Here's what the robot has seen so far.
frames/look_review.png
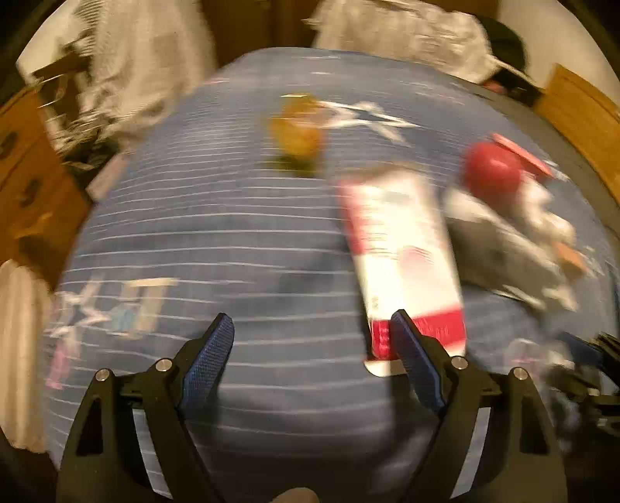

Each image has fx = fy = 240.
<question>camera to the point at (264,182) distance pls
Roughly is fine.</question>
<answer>~183 mm</answer>
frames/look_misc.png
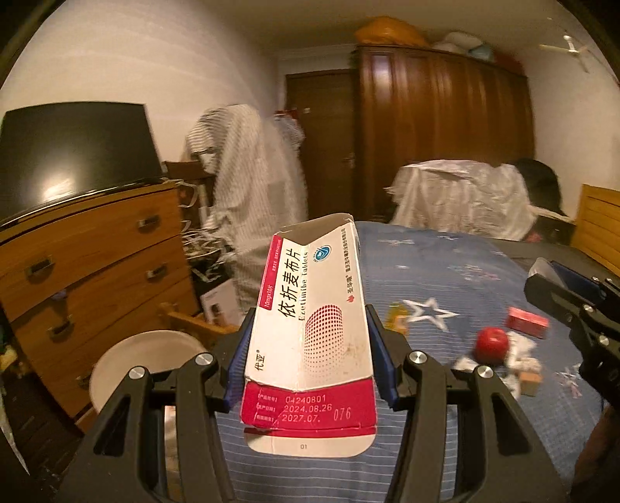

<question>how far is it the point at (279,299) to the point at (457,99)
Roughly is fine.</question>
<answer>~2474 mm</answer>
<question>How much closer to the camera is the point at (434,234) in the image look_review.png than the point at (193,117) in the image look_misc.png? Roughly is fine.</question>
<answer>1093 mm</answer>
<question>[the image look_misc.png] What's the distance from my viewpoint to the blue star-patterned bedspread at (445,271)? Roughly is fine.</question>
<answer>~736 mm</answer>
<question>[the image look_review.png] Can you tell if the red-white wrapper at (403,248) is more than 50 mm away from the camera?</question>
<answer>Yes</answer>
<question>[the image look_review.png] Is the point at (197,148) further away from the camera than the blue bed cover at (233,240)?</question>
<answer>Yes</answer>
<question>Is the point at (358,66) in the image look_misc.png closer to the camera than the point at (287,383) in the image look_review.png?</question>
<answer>No</answer>
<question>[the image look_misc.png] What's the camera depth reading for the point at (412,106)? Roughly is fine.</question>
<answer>~1696 mm</answer>
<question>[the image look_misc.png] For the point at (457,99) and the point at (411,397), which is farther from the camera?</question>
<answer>The point at (457,99)</answer>
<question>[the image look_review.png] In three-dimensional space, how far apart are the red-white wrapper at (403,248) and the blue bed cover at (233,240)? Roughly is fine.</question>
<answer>~103 mm</answer>
